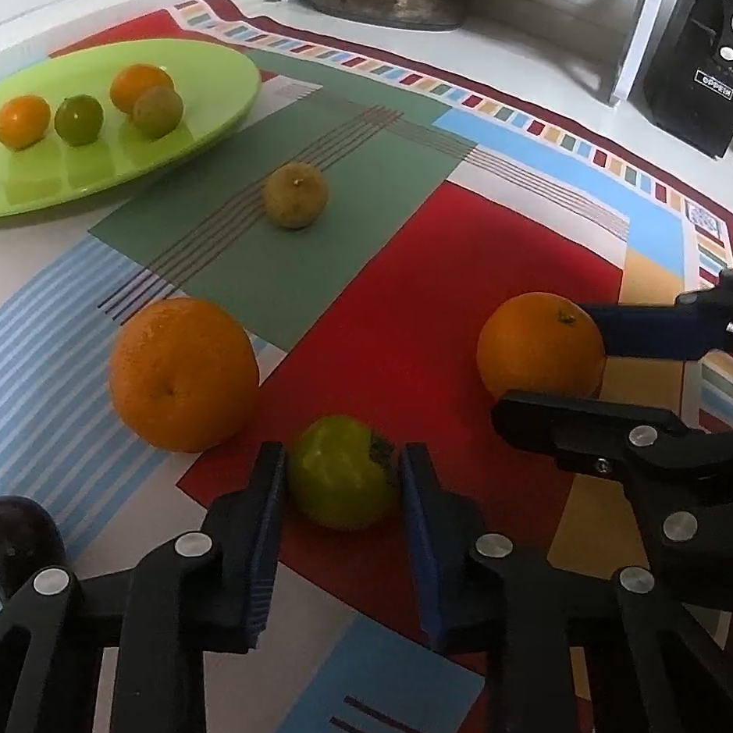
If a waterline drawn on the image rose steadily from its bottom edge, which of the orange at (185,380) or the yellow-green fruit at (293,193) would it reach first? The orange
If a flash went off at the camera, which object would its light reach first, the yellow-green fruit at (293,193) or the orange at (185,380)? The orange
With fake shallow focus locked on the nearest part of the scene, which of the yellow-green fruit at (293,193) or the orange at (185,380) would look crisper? The orange
